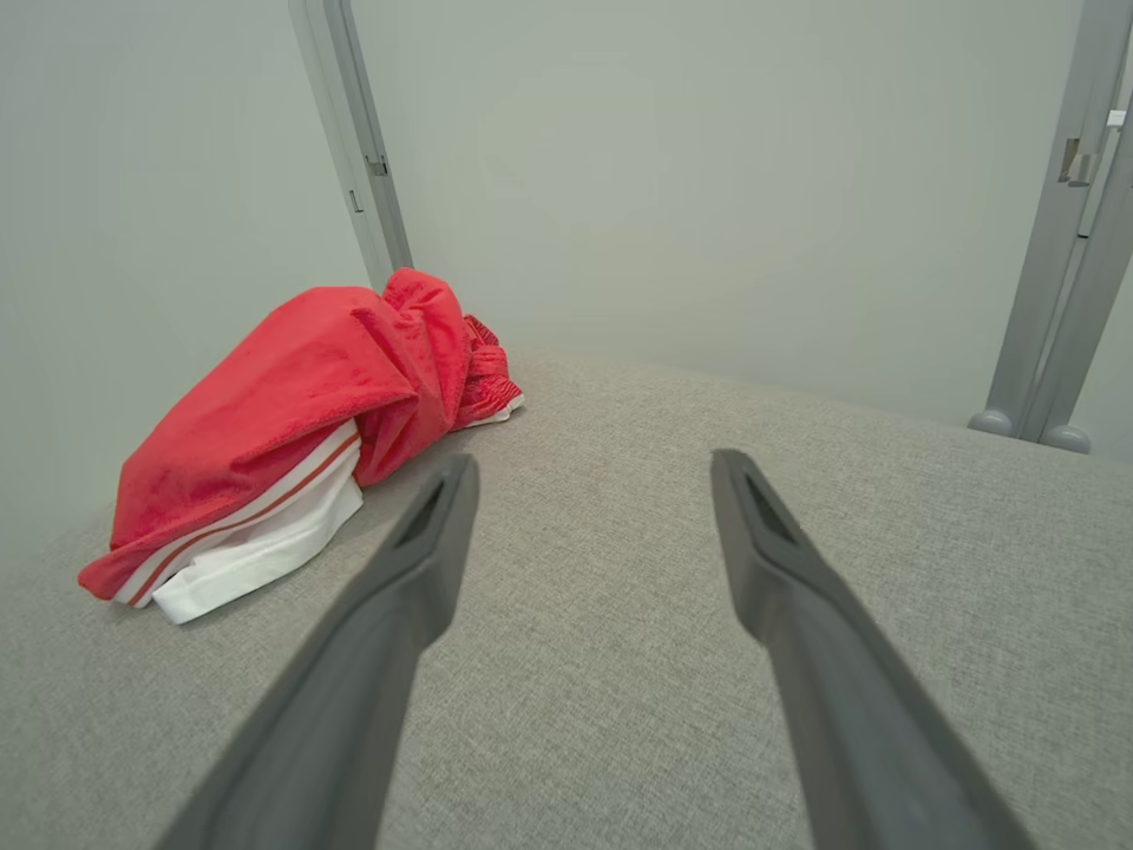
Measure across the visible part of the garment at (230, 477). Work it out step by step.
Physical size ≈ 26.2 cm
Edge pixels: (81, 585), (461, 312)
Size in the image = √((461 - 81)² + (585 - 312)²) = 468 px
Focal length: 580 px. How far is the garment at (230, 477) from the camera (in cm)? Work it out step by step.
Distance from the camera = focal length × physical size / size in the image = 580 × 26.2 / 468 = 32.5 cm
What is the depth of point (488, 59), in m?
0.792
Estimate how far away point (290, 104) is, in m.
0.853
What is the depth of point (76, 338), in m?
0.718
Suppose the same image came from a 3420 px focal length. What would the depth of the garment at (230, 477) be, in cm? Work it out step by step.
Distance from the camera = focal length × physical size / size in the image = 3420 × 26.2 / 468 = 191.5 cm
